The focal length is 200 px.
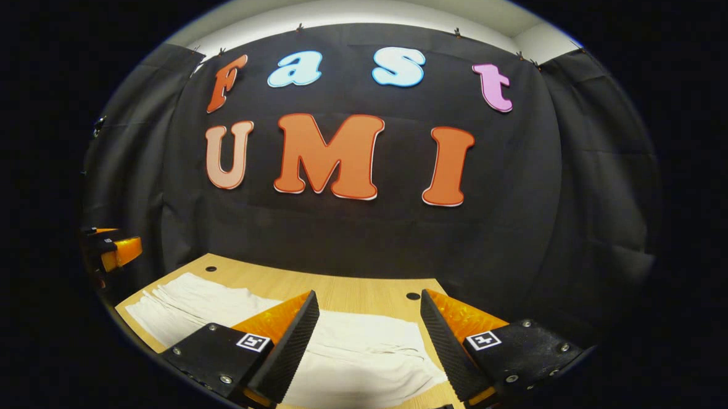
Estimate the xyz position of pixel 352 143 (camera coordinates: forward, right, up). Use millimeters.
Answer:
(578, -35, 214)

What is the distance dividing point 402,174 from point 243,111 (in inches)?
25.50

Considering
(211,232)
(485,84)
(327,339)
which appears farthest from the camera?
(211,232)

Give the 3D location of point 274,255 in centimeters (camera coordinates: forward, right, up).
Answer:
(69.3, -35.3, -22.5)

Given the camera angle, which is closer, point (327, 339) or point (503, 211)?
point (327, 339)

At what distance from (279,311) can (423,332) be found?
1.605 ft

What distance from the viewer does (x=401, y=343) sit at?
36.0 cm

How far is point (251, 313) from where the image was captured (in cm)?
39.2

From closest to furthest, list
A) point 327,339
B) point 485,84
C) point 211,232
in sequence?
1. point 327,339
2. point 485,84
3. point 211,232

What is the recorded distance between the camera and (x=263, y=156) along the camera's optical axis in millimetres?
602

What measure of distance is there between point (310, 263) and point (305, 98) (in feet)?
2.21

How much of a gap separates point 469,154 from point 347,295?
67.2 cm

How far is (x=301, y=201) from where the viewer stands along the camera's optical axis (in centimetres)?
63.3

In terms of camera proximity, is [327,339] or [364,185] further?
[364,185]

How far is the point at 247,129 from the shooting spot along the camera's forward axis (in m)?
0.58

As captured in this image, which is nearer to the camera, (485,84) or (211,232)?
(485,84)

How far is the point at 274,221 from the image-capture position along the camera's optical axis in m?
0.66

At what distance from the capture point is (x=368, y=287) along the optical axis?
0.66 meters

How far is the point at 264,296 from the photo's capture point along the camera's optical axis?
0.51 meters

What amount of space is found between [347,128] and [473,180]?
455 millimetres

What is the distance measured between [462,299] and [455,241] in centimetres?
36.1

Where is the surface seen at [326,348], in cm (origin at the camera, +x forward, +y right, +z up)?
(32.0, -8.5, -36.4)

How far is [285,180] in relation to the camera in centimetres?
61.5
